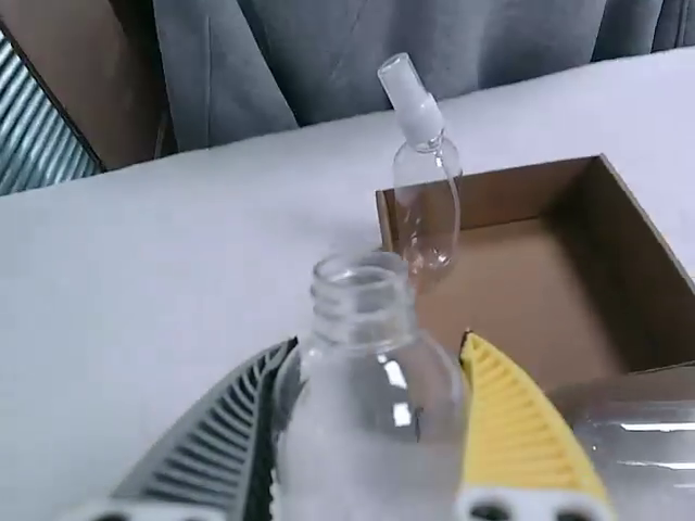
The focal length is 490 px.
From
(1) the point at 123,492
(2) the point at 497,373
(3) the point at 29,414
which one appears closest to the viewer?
(1) the point at 123,492

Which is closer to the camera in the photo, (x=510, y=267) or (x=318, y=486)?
(x=318, y=486)

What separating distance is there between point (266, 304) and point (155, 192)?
0.186 m

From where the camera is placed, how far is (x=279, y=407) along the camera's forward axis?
12.6 centimetres

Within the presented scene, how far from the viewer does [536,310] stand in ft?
1.061

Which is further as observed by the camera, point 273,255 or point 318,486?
point 273,255

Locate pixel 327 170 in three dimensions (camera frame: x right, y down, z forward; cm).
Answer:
(-2.0, -8.5, 44.8)

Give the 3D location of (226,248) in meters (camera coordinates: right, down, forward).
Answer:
(-0.101, -0.013, 0.405)

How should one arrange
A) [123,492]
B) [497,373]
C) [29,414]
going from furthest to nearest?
[29,414], [497,373], [123,492]

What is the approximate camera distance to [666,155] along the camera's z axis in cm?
38.6

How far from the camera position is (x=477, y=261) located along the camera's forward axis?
1.164 feet

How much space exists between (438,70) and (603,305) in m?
0.300

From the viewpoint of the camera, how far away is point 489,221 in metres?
0.374

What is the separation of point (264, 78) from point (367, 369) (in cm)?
44.4

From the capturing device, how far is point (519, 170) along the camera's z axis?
1.117 feet

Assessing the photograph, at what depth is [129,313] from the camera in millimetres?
372

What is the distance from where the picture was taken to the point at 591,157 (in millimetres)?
334

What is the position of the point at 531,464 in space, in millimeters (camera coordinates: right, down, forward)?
(37, 40, 99)

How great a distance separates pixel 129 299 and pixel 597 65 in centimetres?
47.5

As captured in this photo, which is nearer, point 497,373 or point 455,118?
point 497,373

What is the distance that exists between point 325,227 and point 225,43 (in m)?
0.213

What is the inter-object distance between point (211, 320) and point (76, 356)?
9.9 cm

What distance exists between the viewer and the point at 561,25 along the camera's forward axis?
0.501 m
